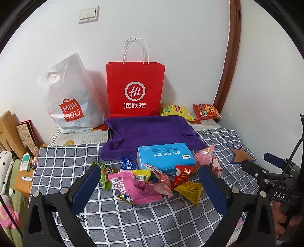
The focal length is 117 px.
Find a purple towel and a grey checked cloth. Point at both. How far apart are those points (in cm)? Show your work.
Purple towel: at (150, 133), depth: about 48.5 cm
Grey checked cloth: at (152, 224), depth: about 20.3 cm
Gap in the image plane: about 20.3 cm
Depth gap = 48.5 - 20.3 = 28.2 cm
Distance = sqrt(gap in the image plane^2 + depth gap^2) = sqrt(20.3^2 + 28.2^2) = 34.7 cm
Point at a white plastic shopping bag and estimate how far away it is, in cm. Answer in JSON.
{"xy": [70, 99], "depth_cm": 35.0}
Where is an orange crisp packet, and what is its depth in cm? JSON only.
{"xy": [206, 111], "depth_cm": 65.1}
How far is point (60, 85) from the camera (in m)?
0.295
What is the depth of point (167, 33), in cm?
39.3
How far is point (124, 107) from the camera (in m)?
0.489
